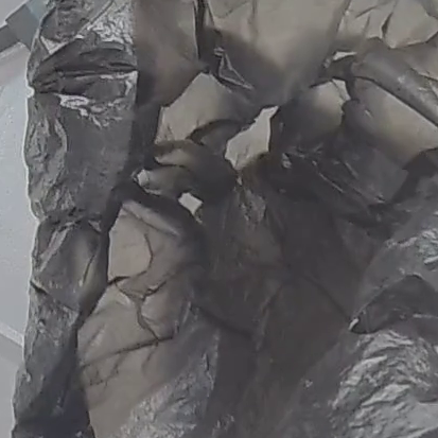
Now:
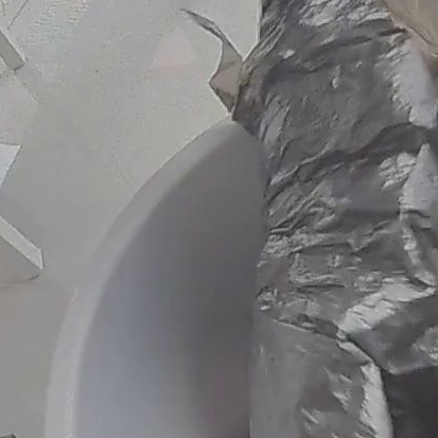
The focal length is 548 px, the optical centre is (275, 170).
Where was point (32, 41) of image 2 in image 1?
out of view
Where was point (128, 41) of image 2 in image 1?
hidden
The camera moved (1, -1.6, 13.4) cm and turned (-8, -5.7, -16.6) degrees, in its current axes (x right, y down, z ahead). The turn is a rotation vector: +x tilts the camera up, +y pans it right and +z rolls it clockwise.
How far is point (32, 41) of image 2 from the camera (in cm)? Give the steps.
In image 1: out of view, so can't triangulate
Estimated depth: about 76.6 cm
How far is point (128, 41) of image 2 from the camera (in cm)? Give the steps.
In image 1: hidden, so can't triangulate
Estimated depth: about 69.1 cm
